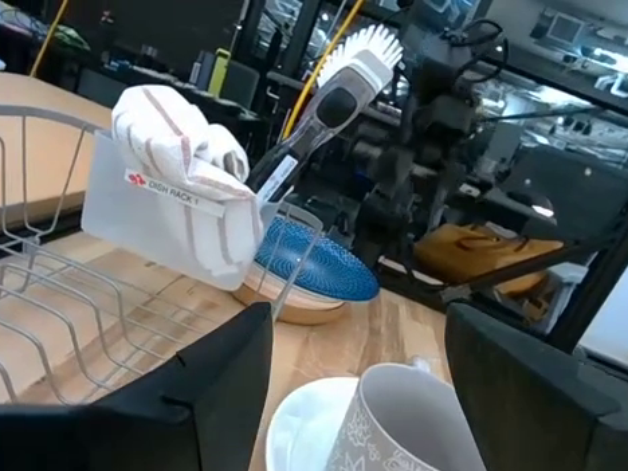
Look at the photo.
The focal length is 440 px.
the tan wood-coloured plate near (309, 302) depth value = 52.4 cm.
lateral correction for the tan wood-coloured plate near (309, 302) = Left.
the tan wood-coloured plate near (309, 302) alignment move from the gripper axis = Left by 1.1 cm, then down by 18.7 cm.
